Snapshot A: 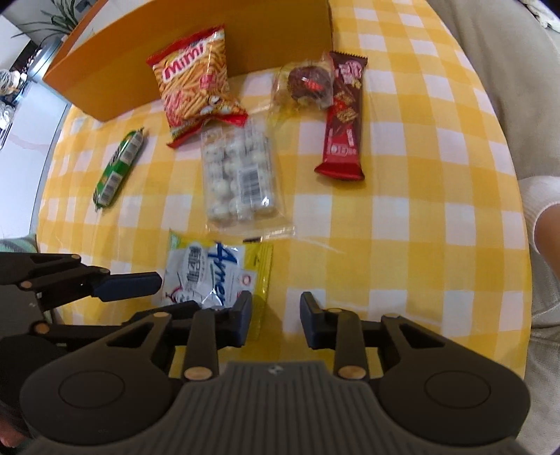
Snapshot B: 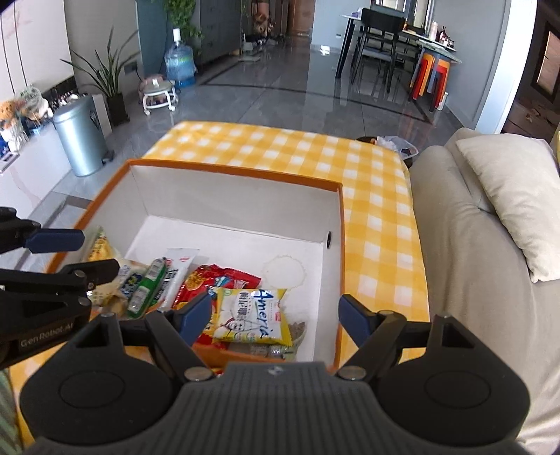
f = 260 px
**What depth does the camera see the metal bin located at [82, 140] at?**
39.3 in.

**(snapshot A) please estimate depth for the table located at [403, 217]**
6.6 in.

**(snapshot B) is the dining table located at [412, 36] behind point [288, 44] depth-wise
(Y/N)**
N.

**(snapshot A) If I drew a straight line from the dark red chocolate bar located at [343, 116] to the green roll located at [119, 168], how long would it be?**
8.1 in.

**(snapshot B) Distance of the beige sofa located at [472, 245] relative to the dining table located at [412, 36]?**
104.0 in.

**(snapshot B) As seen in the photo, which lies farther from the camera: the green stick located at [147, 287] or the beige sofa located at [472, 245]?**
The beige sofa.

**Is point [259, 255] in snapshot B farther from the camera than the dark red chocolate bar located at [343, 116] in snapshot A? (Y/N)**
Y.

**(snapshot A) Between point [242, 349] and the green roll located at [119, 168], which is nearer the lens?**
Point [242, 349].

